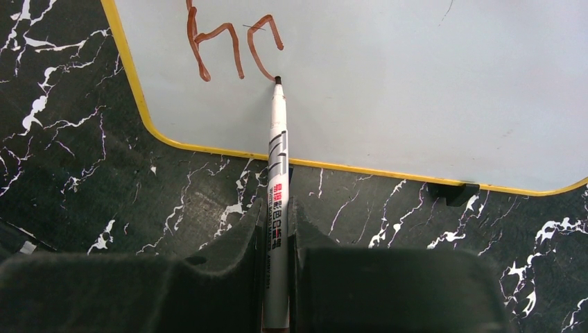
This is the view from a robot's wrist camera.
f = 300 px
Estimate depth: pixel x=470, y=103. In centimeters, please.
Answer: 18.0 cm
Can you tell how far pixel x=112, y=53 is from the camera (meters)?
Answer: 0.235 m
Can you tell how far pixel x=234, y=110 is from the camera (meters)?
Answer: 0.193 m
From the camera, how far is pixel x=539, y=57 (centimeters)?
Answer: 15.3 cm
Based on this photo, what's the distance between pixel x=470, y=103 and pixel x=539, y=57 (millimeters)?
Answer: 38 mm
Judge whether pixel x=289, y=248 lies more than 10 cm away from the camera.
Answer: yes
